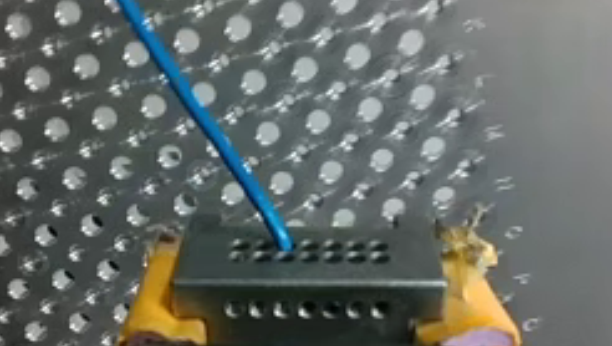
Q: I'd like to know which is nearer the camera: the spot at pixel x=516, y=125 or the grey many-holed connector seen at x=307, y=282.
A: The grey many-holed connector seen at x=307, y=282.
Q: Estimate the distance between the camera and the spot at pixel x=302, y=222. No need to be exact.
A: 293 mm.
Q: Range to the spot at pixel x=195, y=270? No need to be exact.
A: 118 mm.
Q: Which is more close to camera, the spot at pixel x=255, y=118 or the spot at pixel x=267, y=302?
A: The spot at pixel x=267, y=302.
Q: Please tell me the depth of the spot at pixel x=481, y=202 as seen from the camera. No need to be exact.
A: 285 mm.
